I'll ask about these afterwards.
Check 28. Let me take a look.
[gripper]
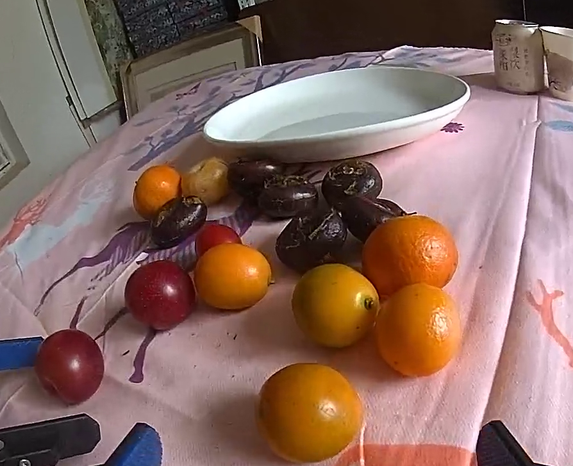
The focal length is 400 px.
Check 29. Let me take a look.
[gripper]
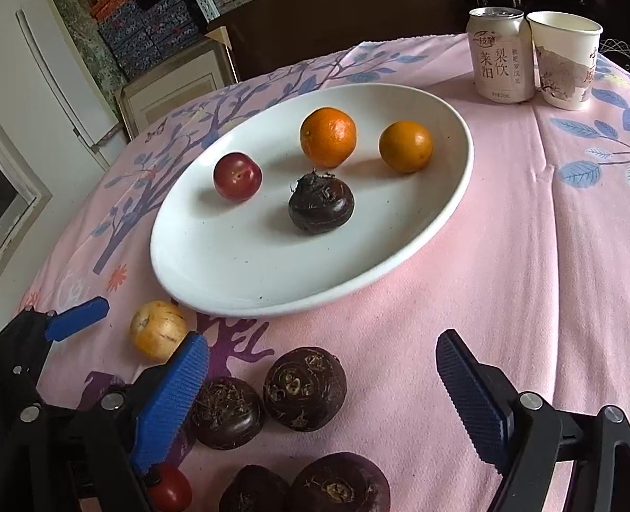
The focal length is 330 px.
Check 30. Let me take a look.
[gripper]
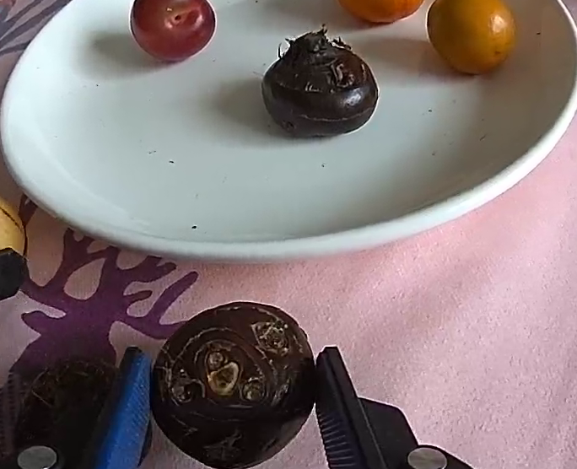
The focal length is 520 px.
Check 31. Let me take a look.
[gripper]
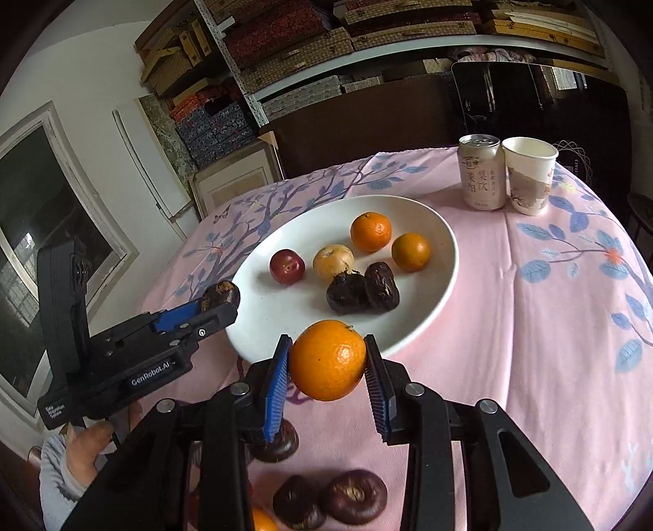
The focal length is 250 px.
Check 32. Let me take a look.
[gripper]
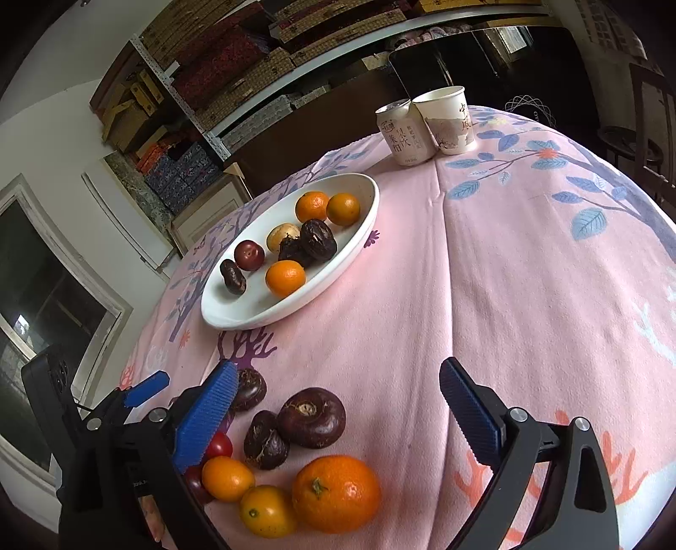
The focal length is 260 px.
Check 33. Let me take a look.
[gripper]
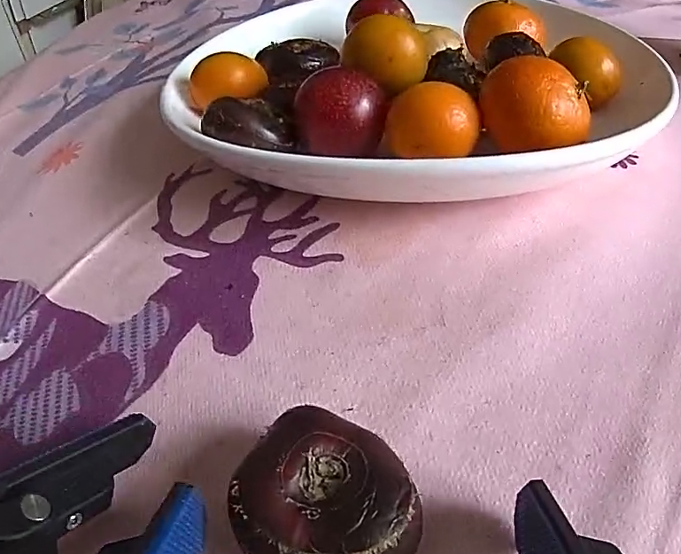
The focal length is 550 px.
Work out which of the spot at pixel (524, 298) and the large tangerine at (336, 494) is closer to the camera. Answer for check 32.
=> the large tangerine at (336, 494)
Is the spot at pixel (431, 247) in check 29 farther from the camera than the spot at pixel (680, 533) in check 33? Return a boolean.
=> true
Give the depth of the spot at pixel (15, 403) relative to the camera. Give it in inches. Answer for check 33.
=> 6.4 inches
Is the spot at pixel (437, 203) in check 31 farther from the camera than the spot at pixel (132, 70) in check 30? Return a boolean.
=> true
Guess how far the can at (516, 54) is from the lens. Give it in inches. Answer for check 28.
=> 14.6 inches
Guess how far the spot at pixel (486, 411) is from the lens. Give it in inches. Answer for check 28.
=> 4.9 inches
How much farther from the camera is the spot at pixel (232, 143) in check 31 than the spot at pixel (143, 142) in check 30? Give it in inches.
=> 39.6 inches
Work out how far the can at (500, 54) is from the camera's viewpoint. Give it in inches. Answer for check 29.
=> 8.3 inches
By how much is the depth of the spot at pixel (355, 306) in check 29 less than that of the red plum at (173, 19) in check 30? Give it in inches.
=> 1.5 inches
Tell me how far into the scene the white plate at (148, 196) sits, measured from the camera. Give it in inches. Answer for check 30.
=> 7.3 inches
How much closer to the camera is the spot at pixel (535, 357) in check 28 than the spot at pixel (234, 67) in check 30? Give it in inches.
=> 3.8 inches
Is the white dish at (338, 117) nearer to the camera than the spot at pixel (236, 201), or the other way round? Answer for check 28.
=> the spot at pixel (236, 201)
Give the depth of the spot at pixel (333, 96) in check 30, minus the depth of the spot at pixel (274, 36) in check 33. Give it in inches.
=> -5.8 inches
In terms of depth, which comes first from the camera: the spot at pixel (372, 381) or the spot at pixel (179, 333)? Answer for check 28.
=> the spot at pixel (372, 381)
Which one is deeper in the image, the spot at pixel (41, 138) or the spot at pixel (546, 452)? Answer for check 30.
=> the spot at pixel (41, 138)
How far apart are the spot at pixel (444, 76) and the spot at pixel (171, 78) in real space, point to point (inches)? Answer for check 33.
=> 5.4 inches
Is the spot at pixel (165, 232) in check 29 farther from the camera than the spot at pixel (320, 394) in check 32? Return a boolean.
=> true
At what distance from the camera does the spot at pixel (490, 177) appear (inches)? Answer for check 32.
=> 8.5 inches
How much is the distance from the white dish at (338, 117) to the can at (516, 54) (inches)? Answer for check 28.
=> 9.0 inches
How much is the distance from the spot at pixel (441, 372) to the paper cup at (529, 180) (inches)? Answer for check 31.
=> 9.1 inches
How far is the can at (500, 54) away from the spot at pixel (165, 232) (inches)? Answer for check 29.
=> 12.9 inches
